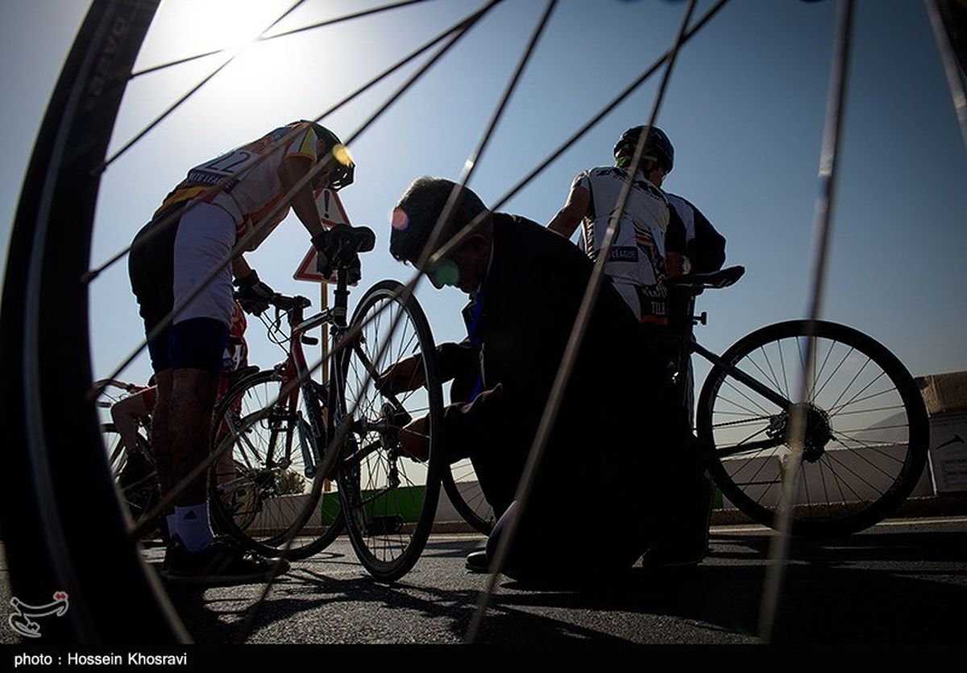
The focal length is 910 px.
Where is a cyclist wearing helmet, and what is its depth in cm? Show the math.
Pixel: (206, 318)
Opposite edges: (163, 574), (256, 140)
Apparent size = sqrt((256 - 163)^2 + (574 - 140)^2) = 444 px
Real size ≈ 103.8 cm
Distance from the camera = focal length * real size / apparent size = 910 * 103.8 / 444 = 212.7 cm
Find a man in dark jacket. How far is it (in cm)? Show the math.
Pixel: (521, 381)
Opposite edges: (449, 180), (620, 567)
Apparent size = sqrt((620 - 449)^2 + (567 - 180)^2) = 423 px
Real size ≈ 81.2 cm
Distance from the camera = focal length * real size / apparent size = 910 * 81.2 / 423 = 174.7 cm
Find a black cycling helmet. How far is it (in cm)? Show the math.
Pixel: (338, 158)
Opposite edges: (320, 124), (346, 185)
Apparent size = sqrt((346 - 320)^2 + (185 - 124)^2) = 66 px
Real size ≈ 18.3 cm
Distance from the camera = focal length * real size / apparent size = 910 * 18.3 / 66 = 252.3 cm
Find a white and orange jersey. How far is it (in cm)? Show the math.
Pixel: (250, 179)
Opposite edges: (155, 216), (319, 139)
Apparent size = sqrt((319 - 155)^2 + (216 - 139)^2) = 181 px
Real size ≈ 45.6 cm
Distance from the camera = focal length * real size / apparent size = 910 * 45.6 / 181 = 229.3 cm
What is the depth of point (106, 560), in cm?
106.1
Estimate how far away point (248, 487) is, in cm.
272.0
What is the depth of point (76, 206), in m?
1.211
